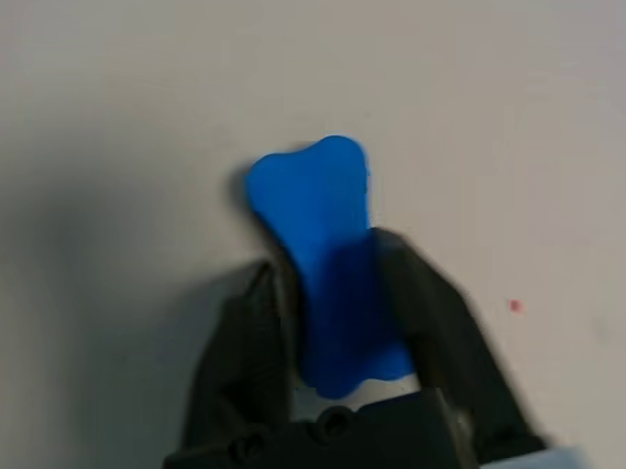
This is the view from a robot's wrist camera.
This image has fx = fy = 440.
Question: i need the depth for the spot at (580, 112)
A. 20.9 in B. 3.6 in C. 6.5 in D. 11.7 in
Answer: C.

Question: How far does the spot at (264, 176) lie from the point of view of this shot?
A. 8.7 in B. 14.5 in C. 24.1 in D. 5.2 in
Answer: D.

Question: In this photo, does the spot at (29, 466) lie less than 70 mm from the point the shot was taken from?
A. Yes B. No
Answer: B.

